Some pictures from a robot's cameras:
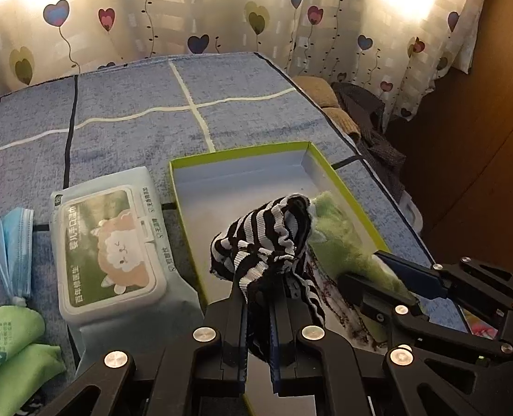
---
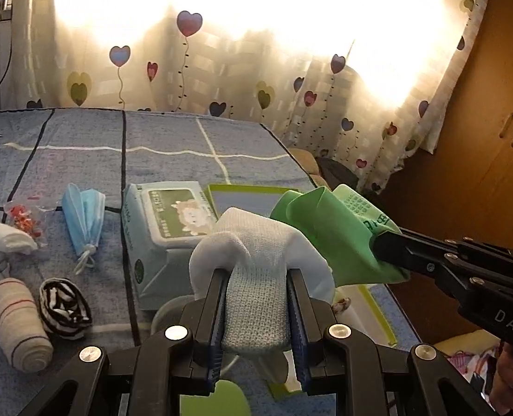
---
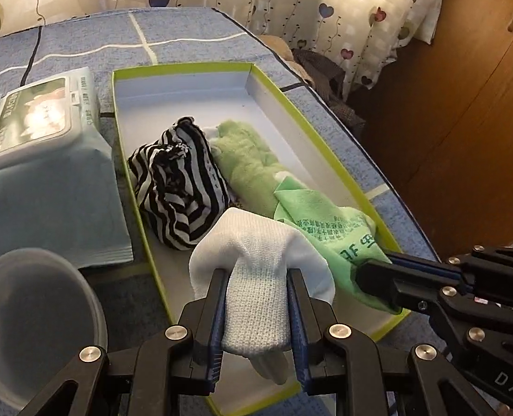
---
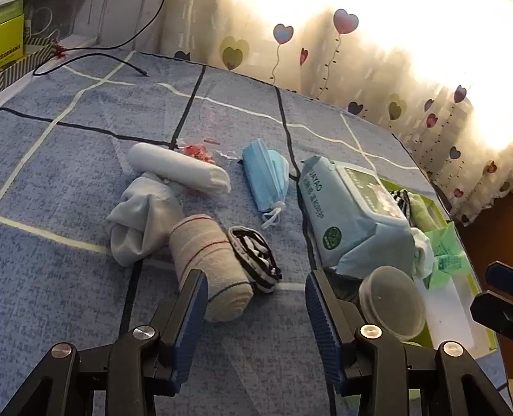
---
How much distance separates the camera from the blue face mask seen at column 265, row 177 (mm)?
About 307 mm.
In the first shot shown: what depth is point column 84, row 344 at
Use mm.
About 115 mm.
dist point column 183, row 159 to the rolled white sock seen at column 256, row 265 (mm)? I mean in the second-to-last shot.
About 96 mm.
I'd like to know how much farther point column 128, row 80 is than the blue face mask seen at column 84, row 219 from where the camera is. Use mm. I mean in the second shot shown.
About 256 mm.
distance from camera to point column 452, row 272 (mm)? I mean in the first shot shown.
About 145 mm.
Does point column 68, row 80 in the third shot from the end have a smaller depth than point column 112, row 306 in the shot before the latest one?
No.
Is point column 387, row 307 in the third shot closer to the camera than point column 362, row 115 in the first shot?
Yes.
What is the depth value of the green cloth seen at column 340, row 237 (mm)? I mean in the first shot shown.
About 160 mm.
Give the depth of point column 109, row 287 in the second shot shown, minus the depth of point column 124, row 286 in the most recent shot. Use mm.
56 mm.
